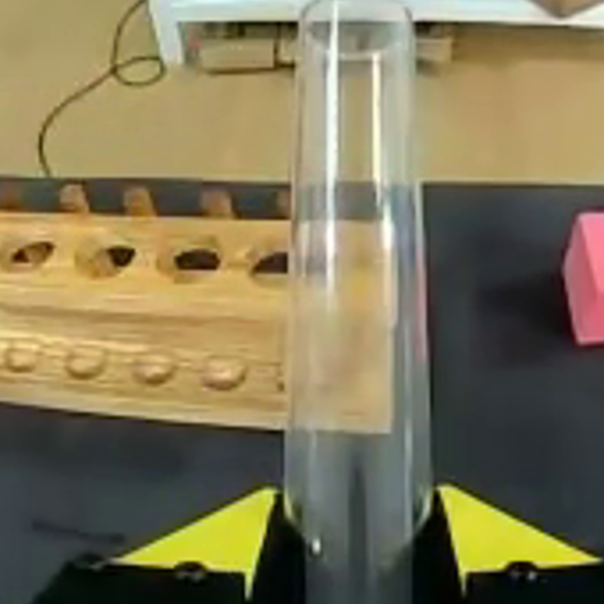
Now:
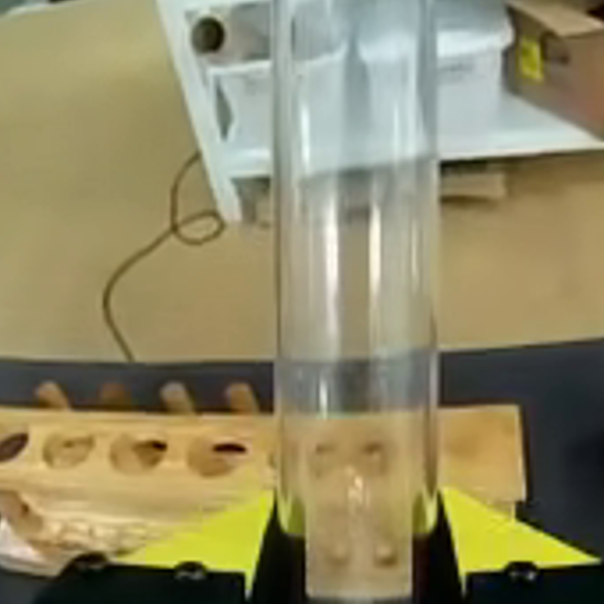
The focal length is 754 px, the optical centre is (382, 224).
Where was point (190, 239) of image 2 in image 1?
[129, 82]
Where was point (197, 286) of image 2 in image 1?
[131, 126]
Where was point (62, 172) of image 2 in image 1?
[6, 12]
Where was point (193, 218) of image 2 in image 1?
[134, 61]
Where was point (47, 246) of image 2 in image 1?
out of view
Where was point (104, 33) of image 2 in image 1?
out of view
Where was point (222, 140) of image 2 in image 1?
out of view
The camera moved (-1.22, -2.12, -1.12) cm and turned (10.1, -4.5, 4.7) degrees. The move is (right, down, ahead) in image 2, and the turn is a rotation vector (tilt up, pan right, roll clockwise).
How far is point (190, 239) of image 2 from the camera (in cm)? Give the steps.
Match in image 1: (129, 82)
Lens distortion: too large to triangulate
Depth by eye ≈ 173.2 cm
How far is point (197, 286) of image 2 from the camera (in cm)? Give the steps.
Match in image 1: (131, 126)
Lens distortion: too large to triangulate
Depth by eye ≈ 161.3 cm
